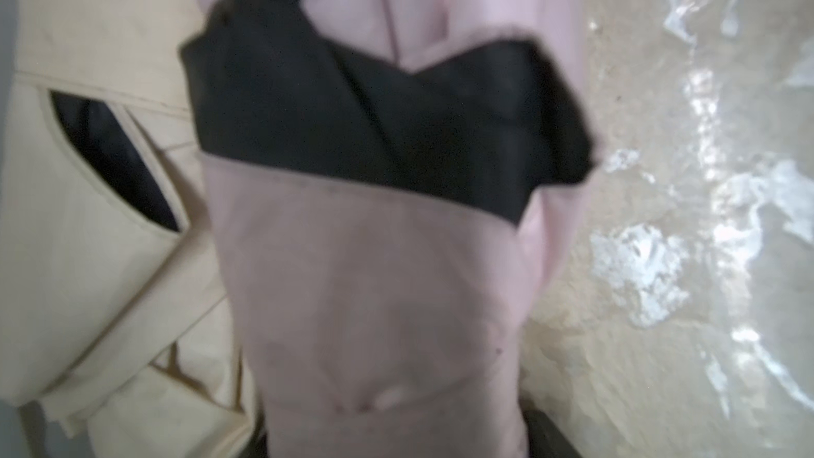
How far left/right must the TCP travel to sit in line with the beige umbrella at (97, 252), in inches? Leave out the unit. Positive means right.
-2.3

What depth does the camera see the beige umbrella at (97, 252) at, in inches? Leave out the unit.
2.5

